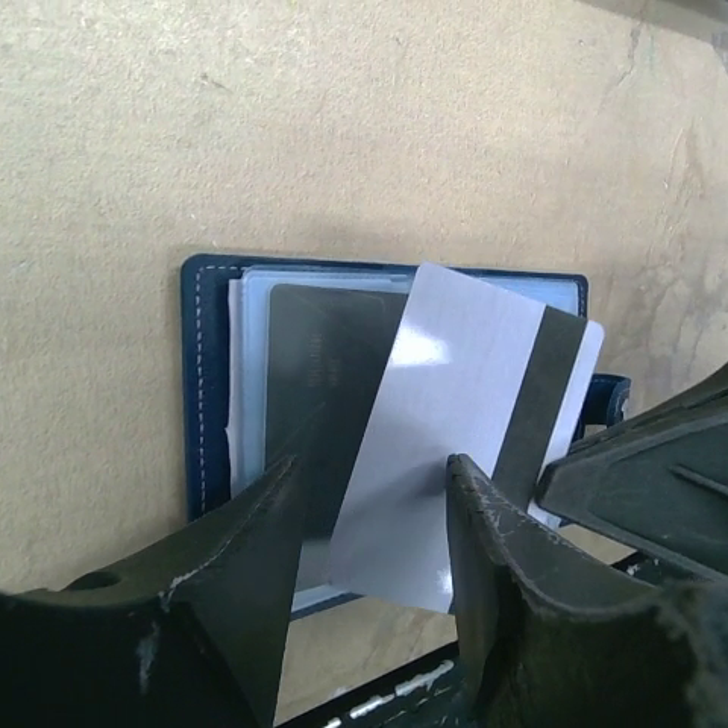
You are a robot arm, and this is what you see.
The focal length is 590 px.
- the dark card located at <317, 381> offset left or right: left 1.7 centimetres
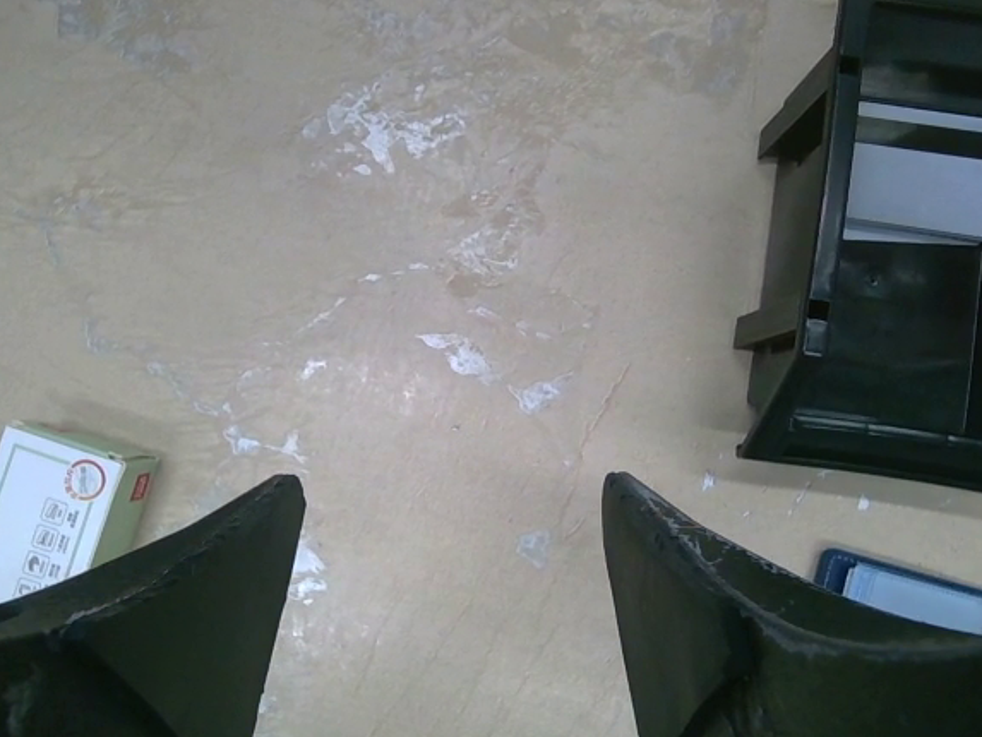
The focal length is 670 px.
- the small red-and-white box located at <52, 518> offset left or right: left 17.7 centimetres
